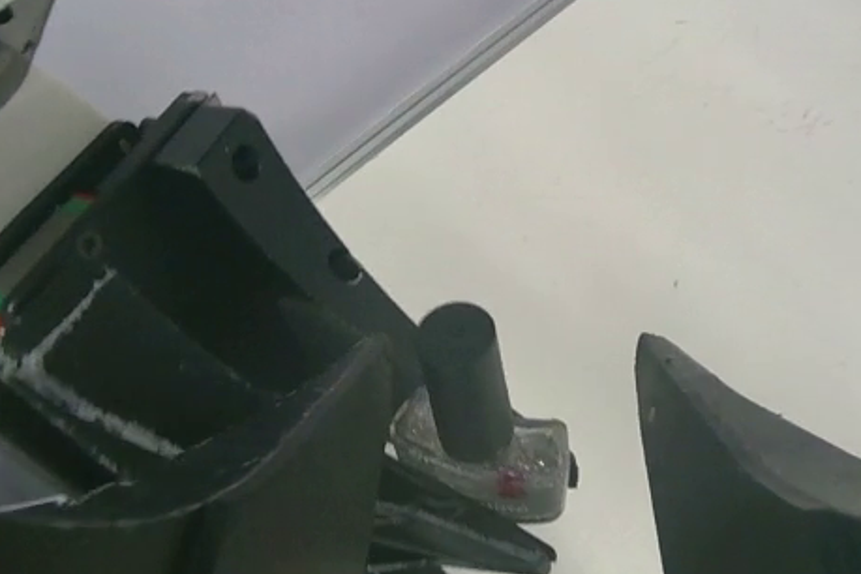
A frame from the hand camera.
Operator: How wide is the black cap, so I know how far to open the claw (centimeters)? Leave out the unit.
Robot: 1.6
